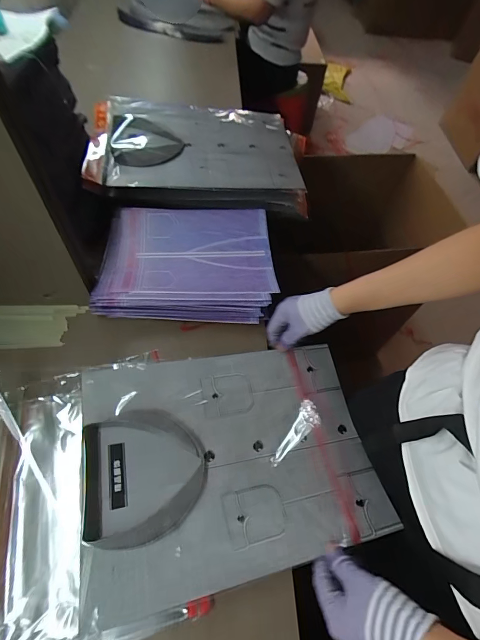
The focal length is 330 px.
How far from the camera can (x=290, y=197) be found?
2.240ft

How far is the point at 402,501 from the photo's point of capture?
0.459 meters

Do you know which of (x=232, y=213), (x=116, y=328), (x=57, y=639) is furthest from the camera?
(x=232, y=213)

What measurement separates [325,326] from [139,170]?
0.479m

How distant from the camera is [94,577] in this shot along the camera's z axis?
1.110 ft

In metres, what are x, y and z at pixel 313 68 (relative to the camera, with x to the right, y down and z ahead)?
(0.407, -1.391, 1.850)

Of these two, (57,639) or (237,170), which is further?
(237,170)

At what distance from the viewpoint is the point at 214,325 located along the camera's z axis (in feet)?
1.912

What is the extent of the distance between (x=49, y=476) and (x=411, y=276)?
21.13 inches

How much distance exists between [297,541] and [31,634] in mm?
304

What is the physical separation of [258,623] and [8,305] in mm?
588

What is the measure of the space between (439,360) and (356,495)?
0.213m

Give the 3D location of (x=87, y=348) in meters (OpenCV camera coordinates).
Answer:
(-0.249, 0.047, 0.548)

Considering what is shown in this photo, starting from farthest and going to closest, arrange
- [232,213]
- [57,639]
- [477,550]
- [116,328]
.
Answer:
[232,213], [116,328], [57,639], [477,550]

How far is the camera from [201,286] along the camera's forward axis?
1.878ft

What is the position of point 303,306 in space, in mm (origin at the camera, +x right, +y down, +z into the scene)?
(95, -20, 499)

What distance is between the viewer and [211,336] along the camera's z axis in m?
0.579

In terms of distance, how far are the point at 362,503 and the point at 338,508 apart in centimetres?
3.7

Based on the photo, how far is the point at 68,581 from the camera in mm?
391

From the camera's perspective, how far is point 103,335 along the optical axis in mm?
565

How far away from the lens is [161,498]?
0.406 m

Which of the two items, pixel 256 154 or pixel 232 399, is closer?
pixel 232 399

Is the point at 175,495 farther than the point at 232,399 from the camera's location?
No
